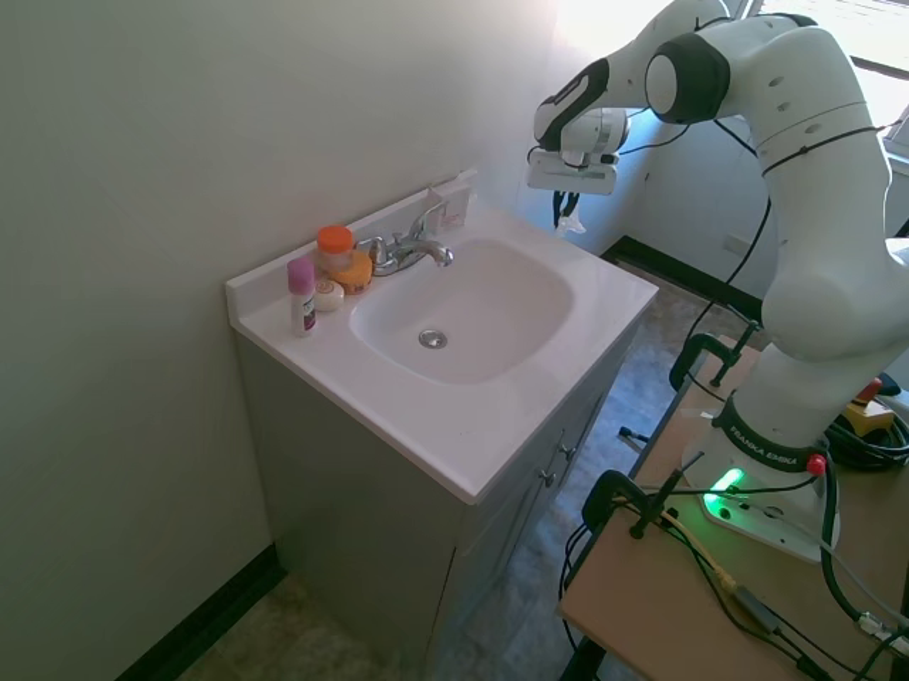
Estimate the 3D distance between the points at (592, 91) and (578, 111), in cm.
4.9
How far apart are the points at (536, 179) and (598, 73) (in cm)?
36.1
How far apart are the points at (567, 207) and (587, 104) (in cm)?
37.8
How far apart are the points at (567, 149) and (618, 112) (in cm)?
11.2
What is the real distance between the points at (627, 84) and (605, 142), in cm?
20.0
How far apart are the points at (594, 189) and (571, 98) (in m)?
0.321
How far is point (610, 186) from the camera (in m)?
1.235
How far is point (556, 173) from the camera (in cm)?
122.2
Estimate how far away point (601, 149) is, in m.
1.068
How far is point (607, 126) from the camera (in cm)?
103.6
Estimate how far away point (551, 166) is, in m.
1.208
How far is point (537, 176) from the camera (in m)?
1.224
